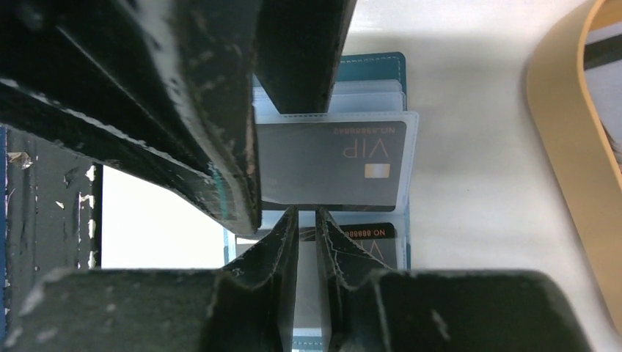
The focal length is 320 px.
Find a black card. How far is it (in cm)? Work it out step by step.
Position in the image: (329, 161)
Edge pixels: (331, 122), (331, 210)
Span in the image = 210 − 122 = 88 px
Physical span ≈ 4.4 cm
Depth = focal length × physical span ÷ span in the image = 320 × 4.4 ÷ 88 = 16.0 cm
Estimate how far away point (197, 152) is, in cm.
7.2
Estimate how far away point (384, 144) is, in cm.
14.9
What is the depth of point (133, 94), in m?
0.062
